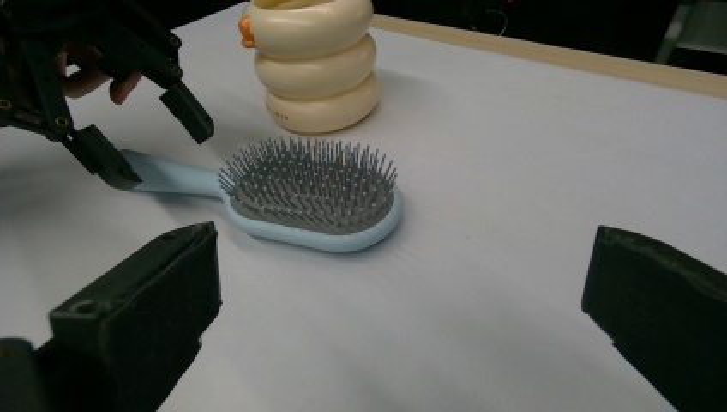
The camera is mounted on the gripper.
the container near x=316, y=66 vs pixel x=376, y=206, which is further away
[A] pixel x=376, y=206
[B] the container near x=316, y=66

[B]

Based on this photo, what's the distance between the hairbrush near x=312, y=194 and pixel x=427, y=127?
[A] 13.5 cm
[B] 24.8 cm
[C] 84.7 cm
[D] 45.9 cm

[A]

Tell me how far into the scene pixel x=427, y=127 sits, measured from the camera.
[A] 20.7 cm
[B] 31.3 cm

[B]

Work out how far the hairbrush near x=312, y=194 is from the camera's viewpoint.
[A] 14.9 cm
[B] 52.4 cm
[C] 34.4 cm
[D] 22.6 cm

[D]

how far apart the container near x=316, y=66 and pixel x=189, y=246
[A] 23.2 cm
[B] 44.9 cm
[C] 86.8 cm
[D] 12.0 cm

[A]

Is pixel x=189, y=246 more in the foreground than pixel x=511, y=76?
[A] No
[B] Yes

[B]

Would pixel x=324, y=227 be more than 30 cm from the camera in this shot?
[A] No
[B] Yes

[A]

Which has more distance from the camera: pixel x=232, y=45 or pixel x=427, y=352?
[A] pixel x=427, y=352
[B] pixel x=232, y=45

[B]

